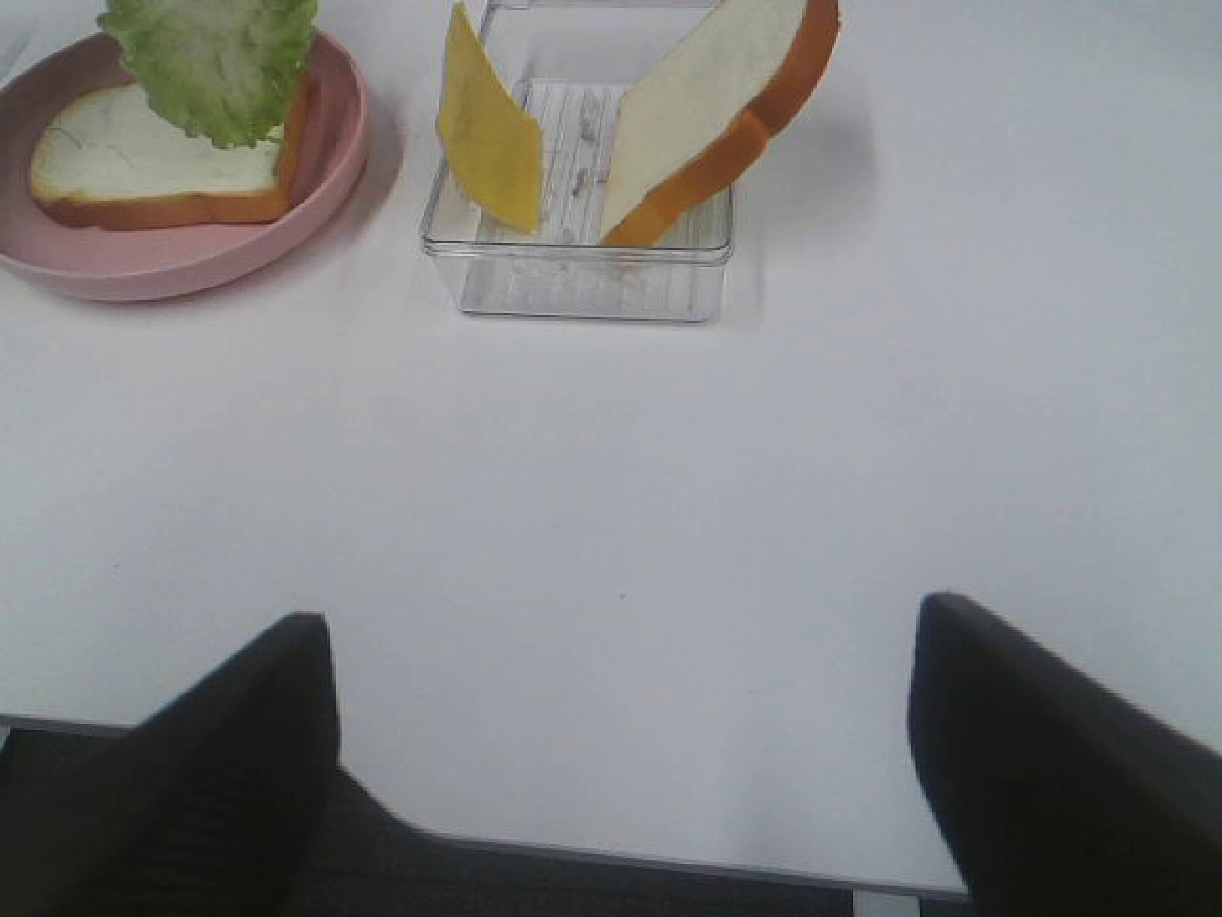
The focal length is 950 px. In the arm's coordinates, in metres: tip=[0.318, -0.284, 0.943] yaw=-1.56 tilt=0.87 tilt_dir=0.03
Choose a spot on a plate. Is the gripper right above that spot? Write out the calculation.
Plate: pixel (90, 262)
Where the gripper would land: (608, 846)
Error right in the image: about -0.250 m
Error up in the image: about 0.264 m
Image right, in the arm's axes = (cos(yaw), sin(yaw)) = (cos(-1.56), sin(-1.56)) = (0.011, -1.000)
Image up, in the arm's axes = (-sin(yaw), cos(yaw)) = (1.000, 0.011)
Move = error right * image right + error up * image up = -0.250 * (0.011, -1.000) + 0.264 * (1.000, 0.011) = (0.261, 0.253) m
Target = tip + move = (0.318, -0.284) + (0.261, 0.253) = (0.579, -0.031) m
Distance to move = sqrt(0.261^2 + 0.253^2) = 0.363 m
Lined up (within 0.02 m)? 0.363 >= 0.02, so no
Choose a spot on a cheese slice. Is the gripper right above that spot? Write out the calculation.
Cheese slice: pixel (489, 138)
Where the gripper would land: (608, 846)
Error right in the image: about -0.057 m
Error up in the image: about 0.310 m
Image right, in the arm's axes = (cos(yaw), sin(yaw)) = (cos(-1.56), sin(-1.56)) = (0.011, -1.000)
Image up, in the arm's axes = (-sin(yaw), cos(yaw)) = (1.000, 0.011)
Move = error right * image right + error up * image up = -0.057 * (0.011, -1.000) + 0.310 * (1.000, 0.011) = (0.309, 0.060) m
Target = tip + move = (0.318, -0.284) + (0.309, 0.060) = (0.627, -0.224) m
Distance to move = sqrt(0.309^2 + 0.060^2) = 0.315 m
Lined up (within 0.02 m)? 0.315 >= 0.02, so no
